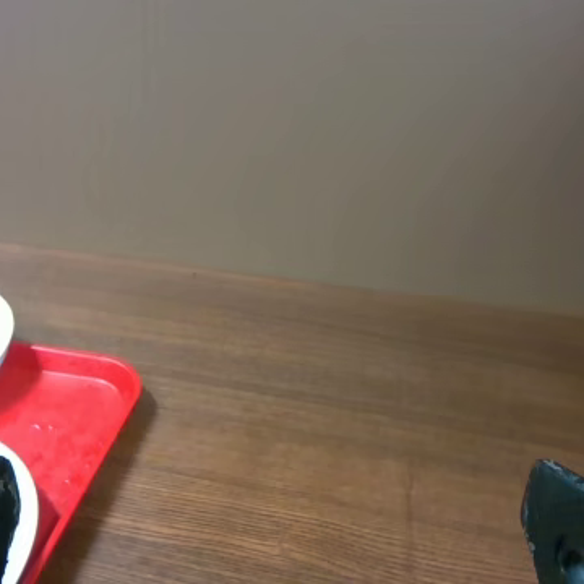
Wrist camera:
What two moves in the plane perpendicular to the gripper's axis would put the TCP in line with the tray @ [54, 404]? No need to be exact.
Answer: 0.16 m to the left, then 0.16 m down.
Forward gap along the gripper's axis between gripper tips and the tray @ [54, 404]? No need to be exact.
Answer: 0.24 m.
